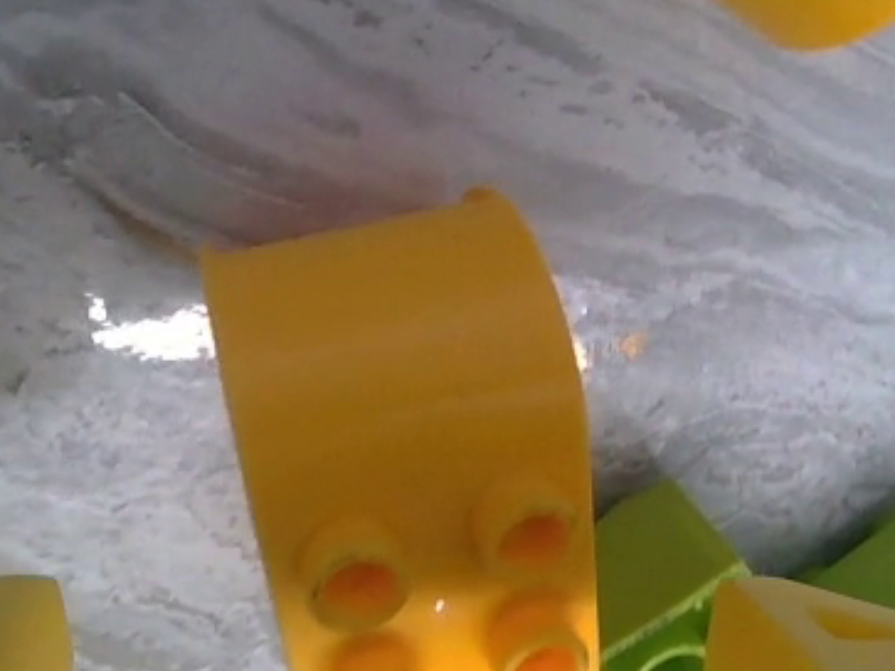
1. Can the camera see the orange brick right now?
yes
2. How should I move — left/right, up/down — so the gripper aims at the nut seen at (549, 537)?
not visible
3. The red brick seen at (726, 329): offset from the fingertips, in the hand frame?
not in view
